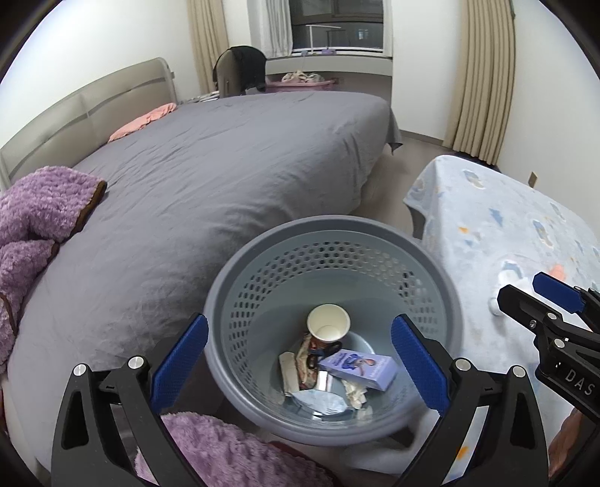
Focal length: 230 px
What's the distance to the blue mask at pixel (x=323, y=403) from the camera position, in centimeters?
30.6 cm.

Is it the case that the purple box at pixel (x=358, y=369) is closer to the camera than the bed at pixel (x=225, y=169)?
Yes.

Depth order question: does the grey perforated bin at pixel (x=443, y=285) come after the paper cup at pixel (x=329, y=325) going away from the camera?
No.

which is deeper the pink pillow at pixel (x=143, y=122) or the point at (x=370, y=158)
The pink pillow at pixel (x=143, y=122).

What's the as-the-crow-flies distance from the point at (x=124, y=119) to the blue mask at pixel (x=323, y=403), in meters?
2.321 m.

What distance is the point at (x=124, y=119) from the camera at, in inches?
51.5 in.

